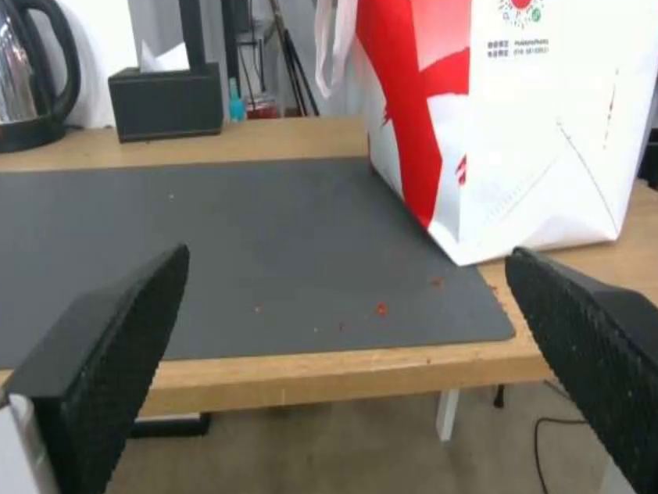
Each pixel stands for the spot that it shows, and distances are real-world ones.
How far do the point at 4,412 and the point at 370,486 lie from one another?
119.7cm

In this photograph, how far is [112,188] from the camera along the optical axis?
0.560m

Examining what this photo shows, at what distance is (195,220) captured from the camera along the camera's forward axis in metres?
0.479

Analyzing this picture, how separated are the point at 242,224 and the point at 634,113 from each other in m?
0.420

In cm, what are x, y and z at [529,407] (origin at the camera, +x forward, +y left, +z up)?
(136.3, -71.5, -43.1)

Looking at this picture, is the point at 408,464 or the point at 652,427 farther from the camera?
the point at 408,464

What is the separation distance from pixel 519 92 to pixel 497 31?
1.84 inches

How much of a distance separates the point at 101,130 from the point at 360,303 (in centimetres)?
74.8

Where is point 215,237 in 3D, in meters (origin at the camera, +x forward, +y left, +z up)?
(0.447, 0.135, 0.009)

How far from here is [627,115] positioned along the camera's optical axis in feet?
1.228

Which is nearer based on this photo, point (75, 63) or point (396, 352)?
point (396, 352)

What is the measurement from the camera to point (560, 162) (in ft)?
1.239

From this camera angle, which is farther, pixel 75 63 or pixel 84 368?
pixel 75 63

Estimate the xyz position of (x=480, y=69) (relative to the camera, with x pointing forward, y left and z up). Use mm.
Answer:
(348, -136, 120)

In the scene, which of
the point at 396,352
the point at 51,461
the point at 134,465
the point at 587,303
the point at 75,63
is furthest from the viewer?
the point at 134,465

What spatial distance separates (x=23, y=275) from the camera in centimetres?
37.3

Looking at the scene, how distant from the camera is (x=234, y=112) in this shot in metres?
1.185

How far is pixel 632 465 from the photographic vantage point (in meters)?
0.081

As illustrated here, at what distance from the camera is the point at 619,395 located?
0.274ft

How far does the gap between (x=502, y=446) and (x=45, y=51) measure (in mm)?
1475

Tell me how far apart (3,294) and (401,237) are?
1.342 feet

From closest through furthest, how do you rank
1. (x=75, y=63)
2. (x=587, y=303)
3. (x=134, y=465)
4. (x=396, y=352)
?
1. (x=587, y=303)
2. (x=396, y=352)
3. (x=75, y=63)
4. (x=134, y=465)

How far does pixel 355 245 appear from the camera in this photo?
1.413 ft
